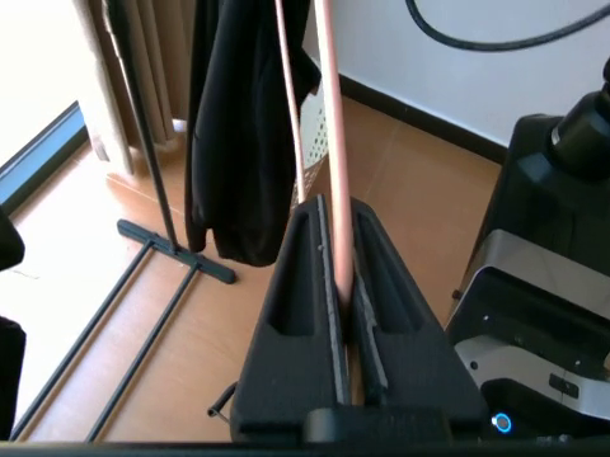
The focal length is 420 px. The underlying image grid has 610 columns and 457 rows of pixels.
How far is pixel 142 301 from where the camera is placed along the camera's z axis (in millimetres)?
1225

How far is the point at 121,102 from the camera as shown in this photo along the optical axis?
1.206 m

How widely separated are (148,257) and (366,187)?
0.818 meters

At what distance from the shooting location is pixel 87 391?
108.6cm

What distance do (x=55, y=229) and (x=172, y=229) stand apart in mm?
425

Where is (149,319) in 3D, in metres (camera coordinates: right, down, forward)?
(-0.454, 0.266, 1.204)

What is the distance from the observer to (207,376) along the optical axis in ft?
3.805

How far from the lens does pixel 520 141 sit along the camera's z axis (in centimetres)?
53.3

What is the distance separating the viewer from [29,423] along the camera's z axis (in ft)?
3.375

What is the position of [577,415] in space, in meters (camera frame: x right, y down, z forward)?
(0.243, 0.167, 0.366)

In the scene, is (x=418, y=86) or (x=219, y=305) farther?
(x=418, y=86)

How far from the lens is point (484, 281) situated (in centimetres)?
43.0

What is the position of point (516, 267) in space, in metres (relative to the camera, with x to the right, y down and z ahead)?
(0.219, 0.040, 0.427)

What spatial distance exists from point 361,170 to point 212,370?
0.905 metres

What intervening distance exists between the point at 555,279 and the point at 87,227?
129.1 centimetres

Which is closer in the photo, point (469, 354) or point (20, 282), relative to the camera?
point (469, 354)

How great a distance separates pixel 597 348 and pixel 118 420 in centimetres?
108.8

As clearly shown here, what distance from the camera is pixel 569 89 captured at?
1.397 metres

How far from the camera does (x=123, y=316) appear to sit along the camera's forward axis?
119.3cm

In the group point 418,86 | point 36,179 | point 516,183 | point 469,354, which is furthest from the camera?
point 418,86

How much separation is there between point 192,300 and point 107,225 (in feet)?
1.233

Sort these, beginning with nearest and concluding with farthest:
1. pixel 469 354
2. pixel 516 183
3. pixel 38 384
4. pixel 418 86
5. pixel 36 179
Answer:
pixel 469 354 < pixel 516 183 < pixel 38 384 < pixel 36 179 < pixel 418 86
